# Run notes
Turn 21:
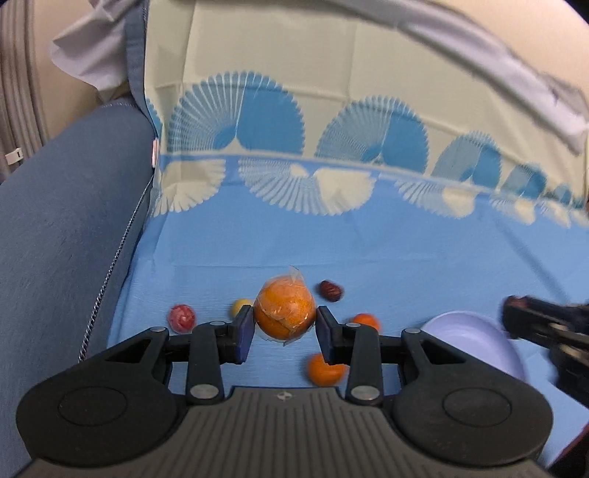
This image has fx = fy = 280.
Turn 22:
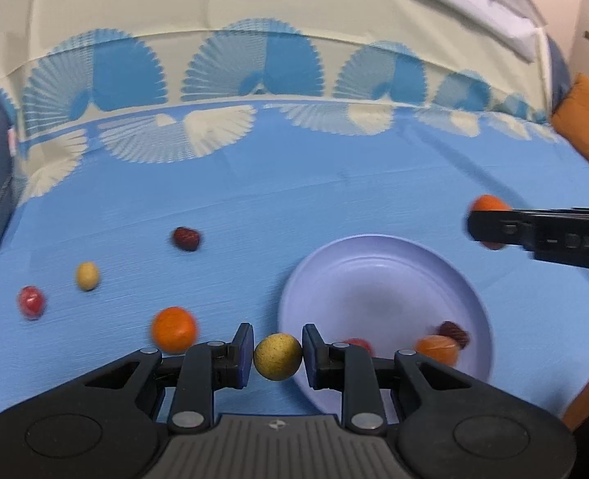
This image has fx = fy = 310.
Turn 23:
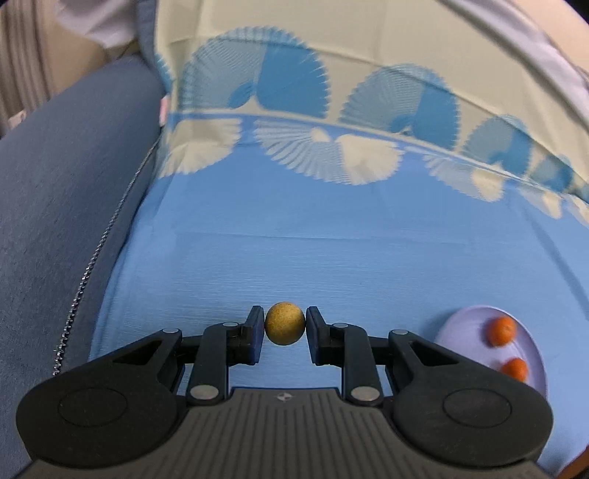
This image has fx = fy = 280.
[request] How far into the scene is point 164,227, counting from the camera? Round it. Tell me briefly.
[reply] 32 centimetres.
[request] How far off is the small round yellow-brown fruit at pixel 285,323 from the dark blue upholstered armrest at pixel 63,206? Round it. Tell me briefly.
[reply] I get 23 centimetres.
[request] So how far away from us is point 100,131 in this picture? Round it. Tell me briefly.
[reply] About 24 centimetres.
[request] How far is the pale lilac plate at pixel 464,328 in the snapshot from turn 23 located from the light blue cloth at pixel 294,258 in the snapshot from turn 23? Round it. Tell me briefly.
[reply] Estimated: 22 centimetres.
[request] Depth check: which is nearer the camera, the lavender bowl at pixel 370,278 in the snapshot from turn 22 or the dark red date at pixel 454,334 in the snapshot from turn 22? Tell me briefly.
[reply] It looks like the dark red date is nearer.
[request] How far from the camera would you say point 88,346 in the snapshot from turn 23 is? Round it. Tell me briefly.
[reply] Around 21 centimetres.
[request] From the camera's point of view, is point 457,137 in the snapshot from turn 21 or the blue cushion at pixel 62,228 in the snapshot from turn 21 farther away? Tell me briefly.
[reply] Farther: point 457,137 in the snapshot from turn 21
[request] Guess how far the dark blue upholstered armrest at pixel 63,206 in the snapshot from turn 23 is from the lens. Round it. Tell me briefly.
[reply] Depth: 19 centimetres.
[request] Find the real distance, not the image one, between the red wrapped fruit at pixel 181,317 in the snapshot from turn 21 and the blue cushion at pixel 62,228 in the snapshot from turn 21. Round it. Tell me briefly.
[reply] They're about 16 centimetres apart.
